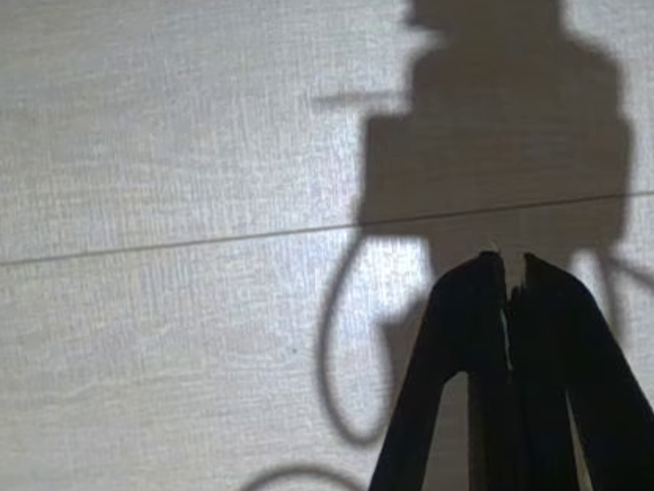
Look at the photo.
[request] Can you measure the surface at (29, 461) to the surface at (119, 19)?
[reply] 9.5 in
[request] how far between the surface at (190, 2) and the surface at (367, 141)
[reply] 4.4 in
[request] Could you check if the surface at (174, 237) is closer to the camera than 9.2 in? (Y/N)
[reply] N
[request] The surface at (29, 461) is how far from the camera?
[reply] 22.4 in
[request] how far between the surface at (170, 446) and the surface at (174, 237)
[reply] 4.5 in
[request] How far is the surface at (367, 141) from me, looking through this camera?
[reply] 20.7 in
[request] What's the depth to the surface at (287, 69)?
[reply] 20.8 in
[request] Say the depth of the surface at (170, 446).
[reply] 22.0 in
